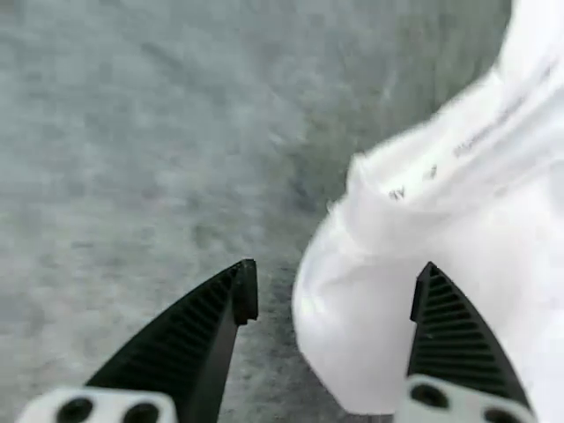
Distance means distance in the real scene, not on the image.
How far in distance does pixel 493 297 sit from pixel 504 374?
0.088 meters

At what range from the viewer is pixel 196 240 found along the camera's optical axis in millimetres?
150

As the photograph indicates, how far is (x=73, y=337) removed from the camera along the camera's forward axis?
156mm

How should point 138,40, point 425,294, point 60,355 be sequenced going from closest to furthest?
point 425,294 → point 138,40 → point 60,355

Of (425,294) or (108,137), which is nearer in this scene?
(425,294)

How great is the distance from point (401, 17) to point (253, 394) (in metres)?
0.157

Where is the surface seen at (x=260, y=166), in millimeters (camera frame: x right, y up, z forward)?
(-4, 15, 146)

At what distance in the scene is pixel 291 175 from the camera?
0.485 ft

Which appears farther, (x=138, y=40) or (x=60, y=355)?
(x=60, y=355)

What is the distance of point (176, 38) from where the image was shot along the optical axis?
0.134 m

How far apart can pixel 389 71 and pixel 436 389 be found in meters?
0.106

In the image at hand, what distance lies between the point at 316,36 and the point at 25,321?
0.149 meters

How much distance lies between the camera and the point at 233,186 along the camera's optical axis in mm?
147

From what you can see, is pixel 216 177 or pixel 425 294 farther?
pixel 216 177

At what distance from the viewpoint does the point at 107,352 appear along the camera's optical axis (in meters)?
0.159

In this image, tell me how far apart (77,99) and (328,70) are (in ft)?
0.281

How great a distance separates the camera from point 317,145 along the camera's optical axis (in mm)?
146

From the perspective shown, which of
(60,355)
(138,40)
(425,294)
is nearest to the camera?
(425,294)

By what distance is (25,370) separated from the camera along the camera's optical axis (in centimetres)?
15.7

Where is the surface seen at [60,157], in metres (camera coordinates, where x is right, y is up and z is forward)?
(-0.073, 0.017, 0.139)

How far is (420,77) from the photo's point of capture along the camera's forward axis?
0.144 m

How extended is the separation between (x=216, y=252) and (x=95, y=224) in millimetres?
45

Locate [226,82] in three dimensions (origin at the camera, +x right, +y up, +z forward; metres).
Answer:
(-0.015, 0.043, 0.138)
